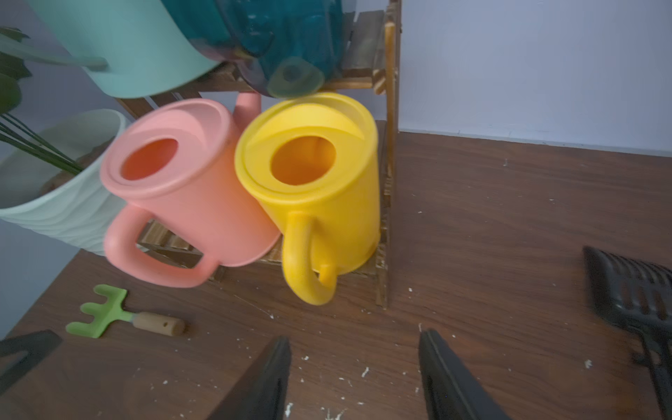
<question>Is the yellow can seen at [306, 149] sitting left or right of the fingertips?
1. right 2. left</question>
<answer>2</answer>
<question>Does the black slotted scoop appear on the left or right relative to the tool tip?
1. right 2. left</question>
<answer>1</answer>
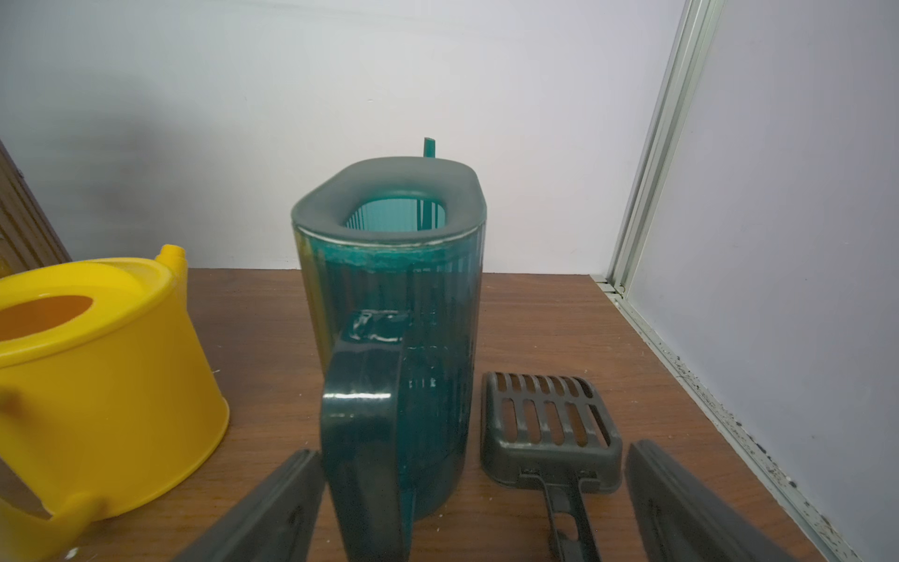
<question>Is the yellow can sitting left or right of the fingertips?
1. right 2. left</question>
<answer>2</answer>
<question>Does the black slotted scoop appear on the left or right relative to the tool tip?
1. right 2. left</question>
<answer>1</answer>
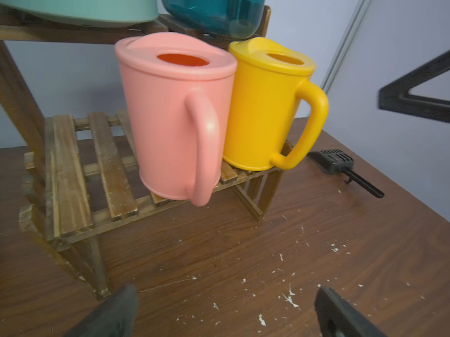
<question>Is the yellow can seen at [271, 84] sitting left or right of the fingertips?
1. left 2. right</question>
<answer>2</answer>
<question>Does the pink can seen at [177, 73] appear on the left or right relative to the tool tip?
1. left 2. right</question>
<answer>1</answer>
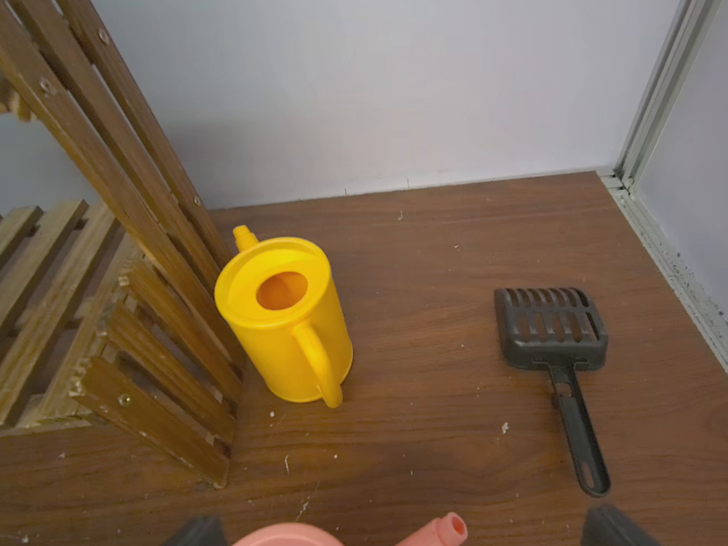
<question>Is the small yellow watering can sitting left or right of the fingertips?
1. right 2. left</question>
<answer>2</answer>
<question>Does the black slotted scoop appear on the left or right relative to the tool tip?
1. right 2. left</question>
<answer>1</answer>
